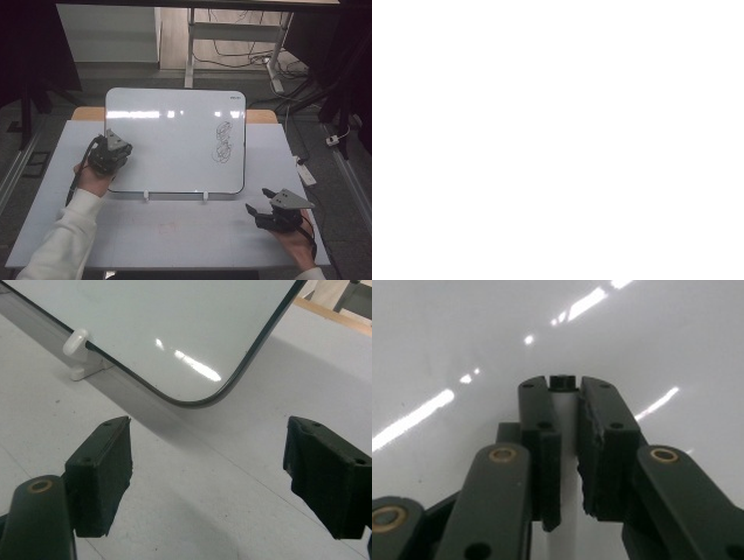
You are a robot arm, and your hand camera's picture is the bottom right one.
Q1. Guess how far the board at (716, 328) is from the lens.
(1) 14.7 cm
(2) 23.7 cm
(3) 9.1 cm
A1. 1

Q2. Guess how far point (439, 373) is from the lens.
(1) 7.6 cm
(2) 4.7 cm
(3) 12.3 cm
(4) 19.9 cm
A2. 3

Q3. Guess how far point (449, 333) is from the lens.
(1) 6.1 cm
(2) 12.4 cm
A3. 2

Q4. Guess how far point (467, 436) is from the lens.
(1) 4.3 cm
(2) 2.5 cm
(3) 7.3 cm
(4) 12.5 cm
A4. 4

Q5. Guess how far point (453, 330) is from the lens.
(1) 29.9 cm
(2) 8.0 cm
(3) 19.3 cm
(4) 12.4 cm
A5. 4

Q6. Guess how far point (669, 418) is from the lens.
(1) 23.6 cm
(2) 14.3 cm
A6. 2

